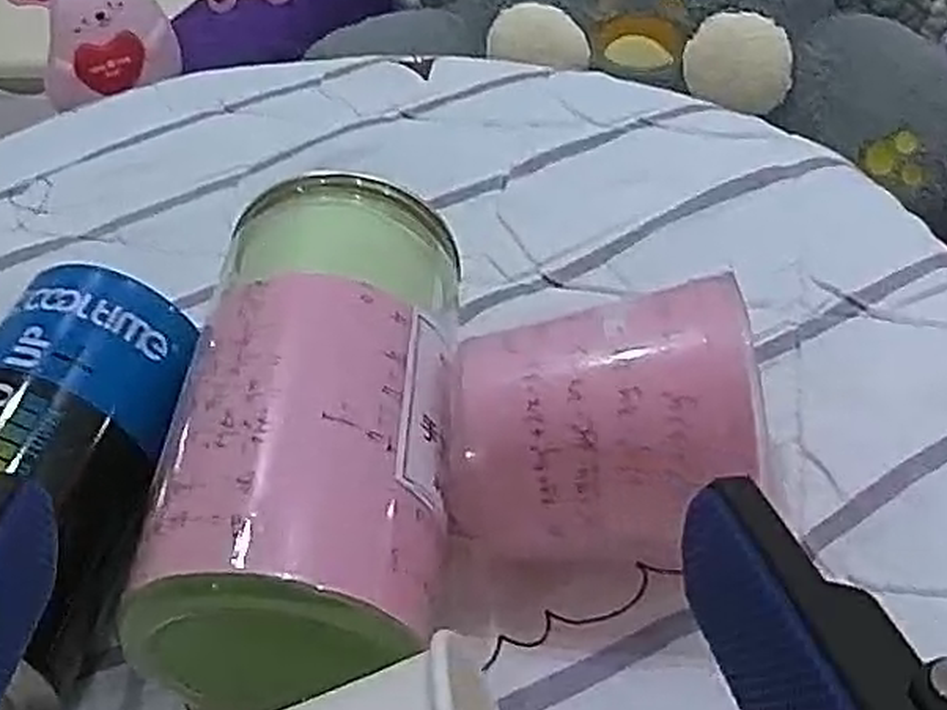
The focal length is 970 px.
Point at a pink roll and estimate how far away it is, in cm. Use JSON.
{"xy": [604, 419], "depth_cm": 19.9}
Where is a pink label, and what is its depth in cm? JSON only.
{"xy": [305, 435], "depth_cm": 19.4}
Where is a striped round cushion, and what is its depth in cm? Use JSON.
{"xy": [935, 419], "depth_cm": 23.0}
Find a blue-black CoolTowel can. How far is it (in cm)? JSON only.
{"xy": [66, 381], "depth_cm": 23.1}
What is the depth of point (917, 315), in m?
0.26
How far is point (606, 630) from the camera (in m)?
0.21
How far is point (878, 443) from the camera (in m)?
0.23
